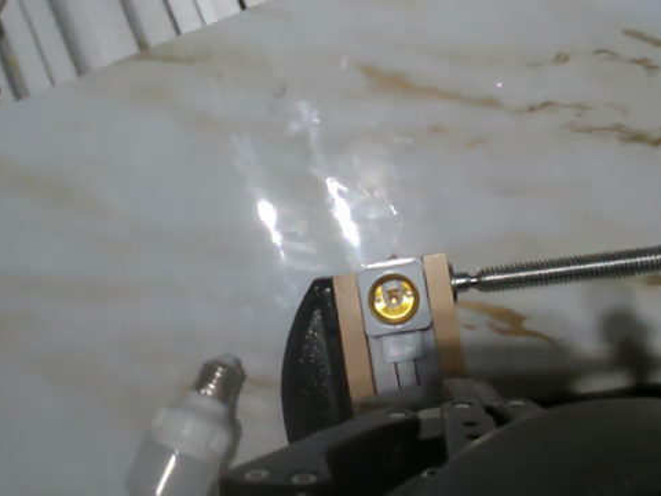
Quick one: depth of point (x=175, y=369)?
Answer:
around 40.5 cm
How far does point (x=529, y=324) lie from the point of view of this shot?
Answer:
around 39.0 cm
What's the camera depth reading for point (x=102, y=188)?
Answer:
around 41.5 cm
